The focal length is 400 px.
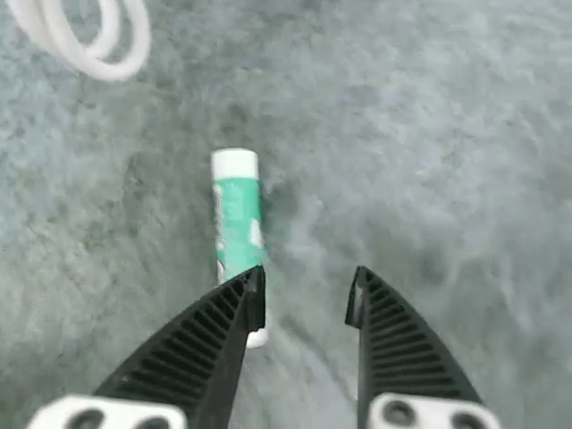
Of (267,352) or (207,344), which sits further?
(267,352)

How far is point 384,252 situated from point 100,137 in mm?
144

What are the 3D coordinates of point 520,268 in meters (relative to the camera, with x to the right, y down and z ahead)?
(0.102, 0.024, 0.182)

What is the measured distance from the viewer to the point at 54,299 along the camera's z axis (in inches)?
7.36

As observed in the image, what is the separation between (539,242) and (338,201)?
9.2 cm

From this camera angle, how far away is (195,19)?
0.194 metres

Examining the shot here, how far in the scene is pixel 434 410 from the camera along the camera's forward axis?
7.4 cm

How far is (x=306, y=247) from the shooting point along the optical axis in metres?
0.186

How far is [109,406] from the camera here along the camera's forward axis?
7.4 centimetres

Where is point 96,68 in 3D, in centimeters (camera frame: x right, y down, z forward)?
(-9.4, -7.0, 19.3)

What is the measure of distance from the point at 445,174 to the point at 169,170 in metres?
0.128

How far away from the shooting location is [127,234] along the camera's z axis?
0.617 feet

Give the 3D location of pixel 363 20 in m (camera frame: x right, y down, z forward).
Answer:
(0.033, -0.093, 0.193)

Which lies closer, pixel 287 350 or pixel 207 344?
pixel 207 344

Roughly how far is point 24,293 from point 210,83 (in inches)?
5.15

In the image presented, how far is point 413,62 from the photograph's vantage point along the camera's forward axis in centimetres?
19.1

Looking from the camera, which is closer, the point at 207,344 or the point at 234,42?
the point at 207,344

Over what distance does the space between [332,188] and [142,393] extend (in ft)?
0.415

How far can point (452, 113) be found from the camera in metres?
0.188

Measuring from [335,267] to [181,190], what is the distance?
80 millimetres

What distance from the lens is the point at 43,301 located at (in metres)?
0.187
